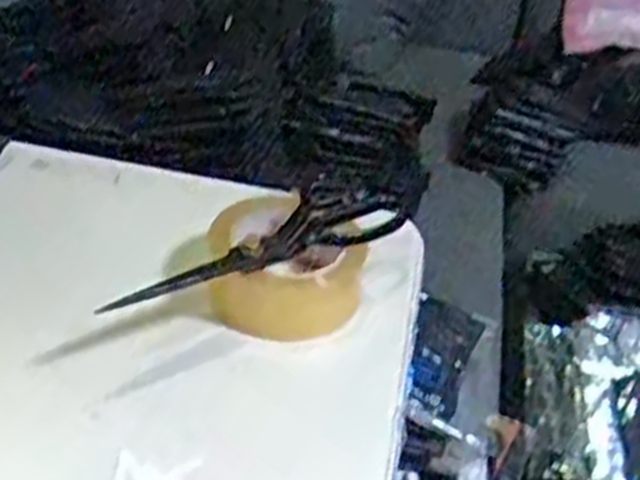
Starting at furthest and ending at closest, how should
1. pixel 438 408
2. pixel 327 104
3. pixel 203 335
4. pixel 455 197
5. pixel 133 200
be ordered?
pixel 455 197
pixel 327 104
pixel 438 408
pixel 133 200
pixel 203 335

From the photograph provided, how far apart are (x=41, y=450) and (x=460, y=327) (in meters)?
0.538

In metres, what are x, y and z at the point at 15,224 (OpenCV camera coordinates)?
(-0.242, -0.012, 0.769)

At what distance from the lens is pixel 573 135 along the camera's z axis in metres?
1.542

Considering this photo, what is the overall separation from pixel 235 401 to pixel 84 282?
0.570ft

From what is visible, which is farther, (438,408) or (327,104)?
(327,104)

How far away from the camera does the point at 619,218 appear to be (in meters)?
1.466

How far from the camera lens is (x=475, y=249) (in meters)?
1.475

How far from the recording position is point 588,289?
1456 mm

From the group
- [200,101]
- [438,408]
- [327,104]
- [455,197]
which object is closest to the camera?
[438,408]

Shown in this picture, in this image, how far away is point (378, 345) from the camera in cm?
71.6

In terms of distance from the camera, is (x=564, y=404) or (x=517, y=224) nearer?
(x=564, y=404)

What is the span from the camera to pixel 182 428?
615 mm

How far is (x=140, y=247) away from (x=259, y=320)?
0.137 meters

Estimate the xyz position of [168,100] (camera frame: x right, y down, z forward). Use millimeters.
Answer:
(-172, -159, 1110)

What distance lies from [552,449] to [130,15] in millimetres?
677

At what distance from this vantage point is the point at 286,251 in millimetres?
673

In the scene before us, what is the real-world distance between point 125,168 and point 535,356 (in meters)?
0.601

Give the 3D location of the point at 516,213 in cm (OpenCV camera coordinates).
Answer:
(29.3, -4.0, 148.0)

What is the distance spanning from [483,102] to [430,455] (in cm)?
73.7

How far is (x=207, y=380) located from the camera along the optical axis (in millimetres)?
651

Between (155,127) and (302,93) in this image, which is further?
(302,93)

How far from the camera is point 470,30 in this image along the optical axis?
5.049 feet
